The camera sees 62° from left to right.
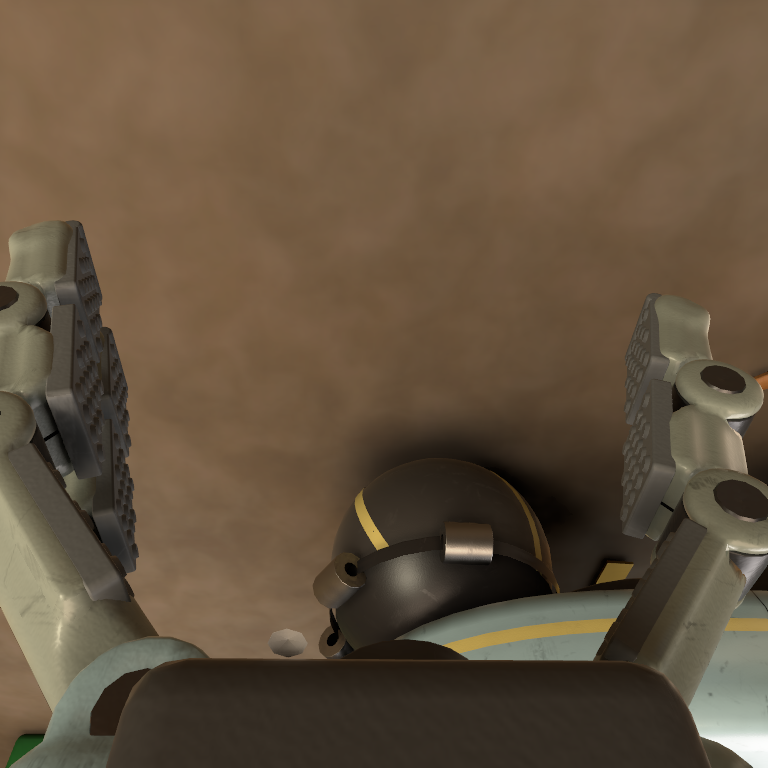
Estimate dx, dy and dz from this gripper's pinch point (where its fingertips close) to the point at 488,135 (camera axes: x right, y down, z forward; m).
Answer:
(0.066, -0.137, 0.245)

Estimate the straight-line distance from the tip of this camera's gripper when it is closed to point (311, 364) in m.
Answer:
0.361

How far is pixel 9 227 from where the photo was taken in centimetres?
42.4

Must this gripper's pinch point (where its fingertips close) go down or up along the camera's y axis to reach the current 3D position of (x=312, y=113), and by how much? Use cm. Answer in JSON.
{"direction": "up", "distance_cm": 14.6}

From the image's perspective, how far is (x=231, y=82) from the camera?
36.8 cm

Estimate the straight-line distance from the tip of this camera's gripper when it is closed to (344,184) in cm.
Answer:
28.7

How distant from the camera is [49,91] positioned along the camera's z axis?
370mm

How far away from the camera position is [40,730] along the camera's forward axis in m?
0.928

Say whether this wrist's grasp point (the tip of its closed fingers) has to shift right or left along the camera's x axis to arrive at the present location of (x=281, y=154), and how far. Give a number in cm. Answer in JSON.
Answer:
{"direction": "left", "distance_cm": 6.2}

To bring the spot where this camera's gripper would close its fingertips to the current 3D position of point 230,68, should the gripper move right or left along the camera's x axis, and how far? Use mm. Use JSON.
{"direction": "left", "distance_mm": 85}

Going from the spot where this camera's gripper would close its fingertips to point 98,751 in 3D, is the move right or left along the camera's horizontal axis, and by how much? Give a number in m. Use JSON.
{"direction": "left", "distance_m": 0.021}

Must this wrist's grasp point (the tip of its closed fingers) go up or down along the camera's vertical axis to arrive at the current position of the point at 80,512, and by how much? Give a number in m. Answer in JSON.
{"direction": "down", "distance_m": 0.030}

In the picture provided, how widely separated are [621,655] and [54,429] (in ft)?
0.275

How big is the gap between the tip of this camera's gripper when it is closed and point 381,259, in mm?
307

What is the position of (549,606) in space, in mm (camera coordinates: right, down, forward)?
(100, 134, 384)

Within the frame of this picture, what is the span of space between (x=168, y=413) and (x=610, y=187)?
37.9 cm

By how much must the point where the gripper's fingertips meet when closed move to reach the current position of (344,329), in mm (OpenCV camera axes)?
(-28, -26, 336)

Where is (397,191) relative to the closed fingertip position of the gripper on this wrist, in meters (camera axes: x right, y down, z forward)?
(0.011, -0.109, 0.267)

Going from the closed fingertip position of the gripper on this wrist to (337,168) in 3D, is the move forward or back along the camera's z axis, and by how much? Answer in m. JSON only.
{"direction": "forward", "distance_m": 0.256}
